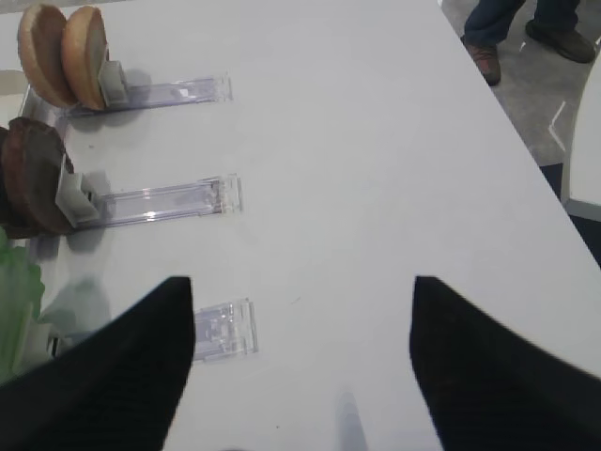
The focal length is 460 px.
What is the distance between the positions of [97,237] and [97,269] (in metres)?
0.027

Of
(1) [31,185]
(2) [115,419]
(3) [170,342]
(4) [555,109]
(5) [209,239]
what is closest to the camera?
(2) [115,419]

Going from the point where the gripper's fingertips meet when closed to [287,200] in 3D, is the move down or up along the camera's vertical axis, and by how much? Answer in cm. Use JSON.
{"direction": "up", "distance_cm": 4.2}

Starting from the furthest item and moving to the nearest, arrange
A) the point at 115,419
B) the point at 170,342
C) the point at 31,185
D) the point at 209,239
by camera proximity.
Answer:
the point at 209,239 → the point at 31,185 → the point at 170,342 → the point at 115,419

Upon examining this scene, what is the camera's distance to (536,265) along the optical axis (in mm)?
342

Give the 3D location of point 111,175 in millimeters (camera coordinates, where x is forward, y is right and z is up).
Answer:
(384, -160, 30)

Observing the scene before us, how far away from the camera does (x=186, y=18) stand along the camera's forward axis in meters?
0.538

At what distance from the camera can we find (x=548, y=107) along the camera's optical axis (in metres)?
1.542

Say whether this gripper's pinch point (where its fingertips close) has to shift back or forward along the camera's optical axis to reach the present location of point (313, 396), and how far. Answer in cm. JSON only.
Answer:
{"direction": "forward", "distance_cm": 16.0}

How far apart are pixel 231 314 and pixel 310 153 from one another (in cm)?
16.6

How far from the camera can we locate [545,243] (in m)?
0.354

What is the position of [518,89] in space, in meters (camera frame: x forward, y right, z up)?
(1.594, 0.744, 0.419)

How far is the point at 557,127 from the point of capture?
148.6 centimetres

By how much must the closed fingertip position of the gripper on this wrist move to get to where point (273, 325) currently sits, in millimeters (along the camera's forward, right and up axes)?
(184, -19, -43)

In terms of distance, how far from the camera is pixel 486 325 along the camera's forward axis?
0.092m

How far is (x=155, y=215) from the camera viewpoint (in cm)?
35.8

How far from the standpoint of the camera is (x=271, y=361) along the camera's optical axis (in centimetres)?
28.9

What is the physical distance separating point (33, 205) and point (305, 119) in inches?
9.53

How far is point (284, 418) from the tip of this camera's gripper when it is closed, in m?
0.177

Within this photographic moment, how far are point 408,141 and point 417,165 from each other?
3.1 centimetres

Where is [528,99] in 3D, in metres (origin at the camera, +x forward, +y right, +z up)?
(1.567, 0.763, 0.380)

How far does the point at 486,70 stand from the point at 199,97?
138.3 cm

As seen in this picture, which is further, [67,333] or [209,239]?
[209,239]

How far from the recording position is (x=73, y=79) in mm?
372

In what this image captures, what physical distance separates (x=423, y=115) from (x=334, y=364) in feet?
0.863

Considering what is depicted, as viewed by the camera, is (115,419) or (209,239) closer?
(115,419)

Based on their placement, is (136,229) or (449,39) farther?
(449,39)
